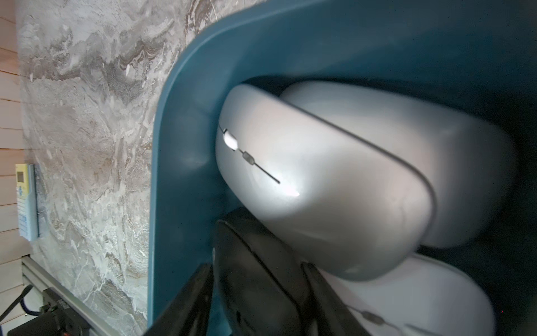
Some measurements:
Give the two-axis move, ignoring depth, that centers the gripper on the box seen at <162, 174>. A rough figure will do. left: 5 cm and up: 4 cm
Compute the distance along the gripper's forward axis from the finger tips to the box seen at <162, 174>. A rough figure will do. 3 cm
